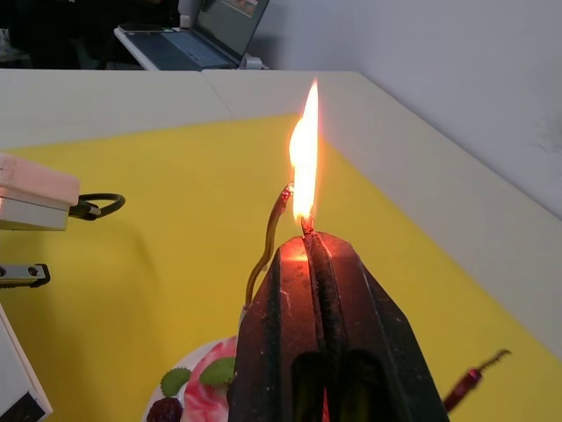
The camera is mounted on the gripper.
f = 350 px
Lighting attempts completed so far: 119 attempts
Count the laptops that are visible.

There is one laptop.

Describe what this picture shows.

A dark gripper holds something burning next to a thin curved stick, above a yellow surface with a pink dessert-like item topped with green leaves, while a laptop sits in the background.

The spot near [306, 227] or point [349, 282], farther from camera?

The spot near [306, 227].

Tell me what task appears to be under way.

The gripper seems to be using a flame to light a thin, curved, candle-like stick.

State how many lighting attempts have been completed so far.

So far, 119 attempts have been completed.

